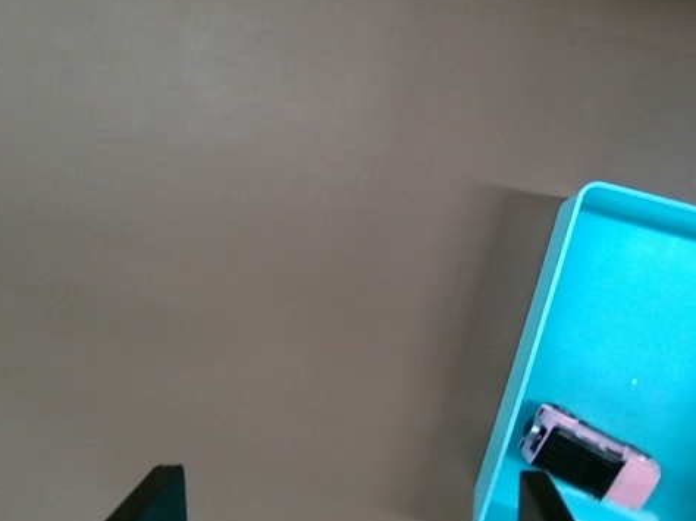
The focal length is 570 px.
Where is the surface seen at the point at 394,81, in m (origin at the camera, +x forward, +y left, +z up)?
(0.511, -0.042, 0.160)

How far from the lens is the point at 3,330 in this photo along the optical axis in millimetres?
595

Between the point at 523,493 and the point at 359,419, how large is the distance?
0.423m

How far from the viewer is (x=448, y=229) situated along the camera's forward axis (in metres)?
0.515

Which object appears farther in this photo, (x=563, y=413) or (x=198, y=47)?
(x=198, y=47)

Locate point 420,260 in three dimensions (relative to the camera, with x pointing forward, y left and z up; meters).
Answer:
(0.522, -0.068, 0.000)

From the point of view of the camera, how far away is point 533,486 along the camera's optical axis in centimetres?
13.1

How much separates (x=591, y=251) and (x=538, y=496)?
1.351 feet

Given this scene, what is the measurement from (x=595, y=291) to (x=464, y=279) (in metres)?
0.118

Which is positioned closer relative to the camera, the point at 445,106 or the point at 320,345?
the point at 445,106

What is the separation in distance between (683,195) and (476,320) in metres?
0.214

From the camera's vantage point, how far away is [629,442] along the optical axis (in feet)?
1.653

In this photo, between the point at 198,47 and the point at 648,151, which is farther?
the point at 198,47

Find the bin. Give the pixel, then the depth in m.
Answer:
[520,388], 0.411 m

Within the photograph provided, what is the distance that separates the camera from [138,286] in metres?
0.568

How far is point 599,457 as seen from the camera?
0.467 metres

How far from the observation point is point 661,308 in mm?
488

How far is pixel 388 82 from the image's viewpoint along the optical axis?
20.14 inches
